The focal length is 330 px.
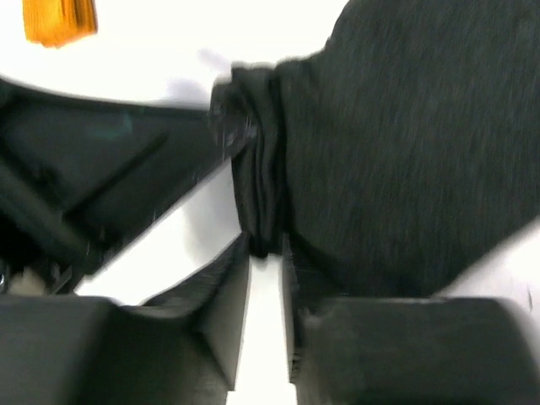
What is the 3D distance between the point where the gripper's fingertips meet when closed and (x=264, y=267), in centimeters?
2.7

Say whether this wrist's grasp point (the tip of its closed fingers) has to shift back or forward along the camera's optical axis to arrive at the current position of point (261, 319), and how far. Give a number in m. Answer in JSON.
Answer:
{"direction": "forward", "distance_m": 0.032}

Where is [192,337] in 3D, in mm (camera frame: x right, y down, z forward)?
(-17, 27, 65)

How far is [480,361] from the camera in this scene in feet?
0.10

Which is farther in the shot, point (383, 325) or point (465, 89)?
point (465, 89)

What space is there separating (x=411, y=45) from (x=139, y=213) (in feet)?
0.36

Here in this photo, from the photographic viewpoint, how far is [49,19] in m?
0.22

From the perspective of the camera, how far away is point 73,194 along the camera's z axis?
115 millimetres

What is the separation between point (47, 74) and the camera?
0.28 metres

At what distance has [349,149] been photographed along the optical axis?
0.12 metres

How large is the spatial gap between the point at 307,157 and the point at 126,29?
0.15 m

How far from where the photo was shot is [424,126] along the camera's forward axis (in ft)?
0.35

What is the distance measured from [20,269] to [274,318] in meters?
0.12

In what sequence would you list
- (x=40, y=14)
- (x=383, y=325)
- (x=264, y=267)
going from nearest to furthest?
(x=383, y=325), (x=264, y=267), (x=40, y=14)

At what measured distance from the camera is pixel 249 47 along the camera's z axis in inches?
5.69

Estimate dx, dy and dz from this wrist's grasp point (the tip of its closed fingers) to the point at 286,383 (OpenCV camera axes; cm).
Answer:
(1.1, 8.3, 3.3)

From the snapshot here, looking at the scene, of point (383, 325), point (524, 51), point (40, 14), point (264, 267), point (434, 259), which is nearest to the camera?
point (383, 325)

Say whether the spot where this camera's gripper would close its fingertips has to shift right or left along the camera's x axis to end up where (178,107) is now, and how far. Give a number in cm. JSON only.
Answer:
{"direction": "left", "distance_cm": 3.3}

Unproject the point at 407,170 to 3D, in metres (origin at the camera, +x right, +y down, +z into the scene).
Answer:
(0.044, -0.010, 0.112)

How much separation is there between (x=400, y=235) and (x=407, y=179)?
0.02 meters

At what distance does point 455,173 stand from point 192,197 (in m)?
0.14

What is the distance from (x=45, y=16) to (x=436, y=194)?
26.6 centimetres

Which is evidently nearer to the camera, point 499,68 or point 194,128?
point 499,68

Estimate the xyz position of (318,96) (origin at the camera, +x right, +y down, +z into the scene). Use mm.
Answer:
(16, -39, 124)

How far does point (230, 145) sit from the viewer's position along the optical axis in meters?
0.14

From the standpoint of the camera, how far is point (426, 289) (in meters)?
0.12

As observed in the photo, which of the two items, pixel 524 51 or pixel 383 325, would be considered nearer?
pixel 383 325
